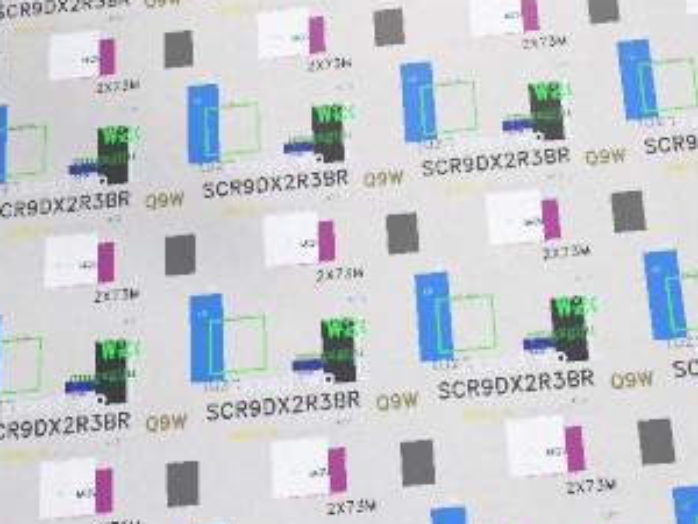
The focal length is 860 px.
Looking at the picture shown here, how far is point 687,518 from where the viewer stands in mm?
181

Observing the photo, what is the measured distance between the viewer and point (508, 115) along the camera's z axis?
0.212 meters

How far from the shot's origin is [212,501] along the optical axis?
0.675ft

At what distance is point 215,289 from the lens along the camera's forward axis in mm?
218

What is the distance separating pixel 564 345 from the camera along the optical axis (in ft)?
0.642

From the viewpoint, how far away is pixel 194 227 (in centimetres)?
22.3

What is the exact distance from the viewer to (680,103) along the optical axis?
0.667ft
